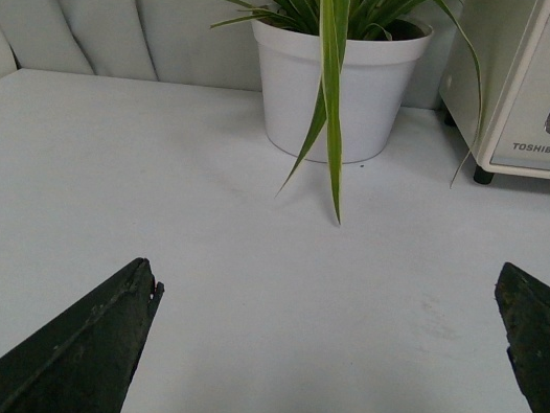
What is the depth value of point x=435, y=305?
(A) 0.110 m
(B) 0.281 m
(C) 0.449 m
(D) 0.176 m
B
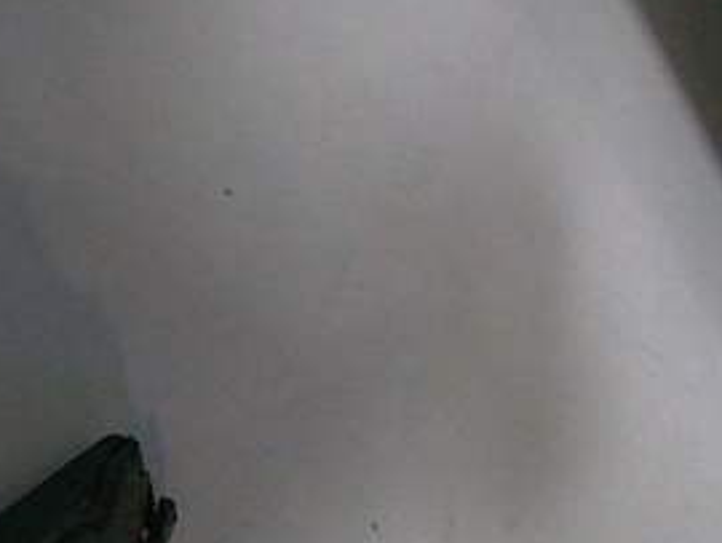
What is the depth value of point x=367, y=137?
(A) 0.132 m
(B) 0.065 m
A
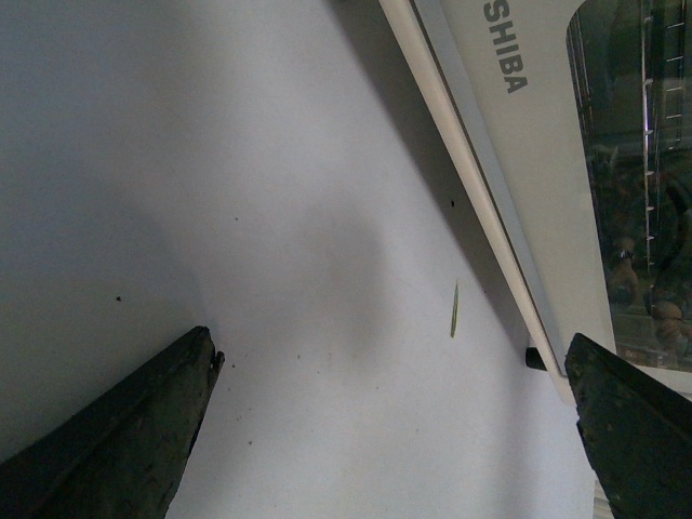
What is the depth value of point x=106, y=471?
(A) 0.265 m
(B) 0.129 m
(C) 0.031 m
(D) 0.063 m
D
